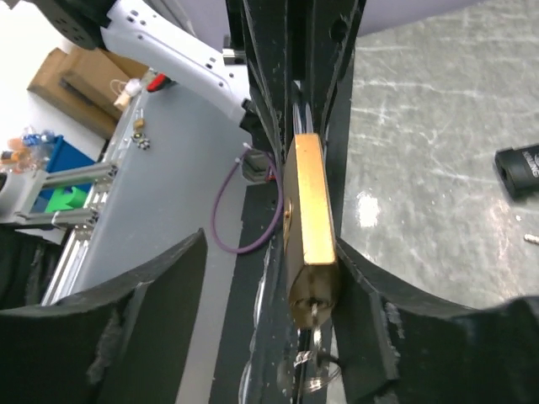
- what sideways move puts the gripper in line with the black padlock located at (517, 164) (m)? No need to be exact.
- 0.28 metres to the right, approximately.
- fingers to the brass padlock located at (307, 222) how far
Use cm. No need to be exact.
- Close to 5 centimetres.
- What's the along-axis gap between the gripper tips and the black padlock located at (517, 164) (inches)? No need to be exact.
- Approx. 7 inches.
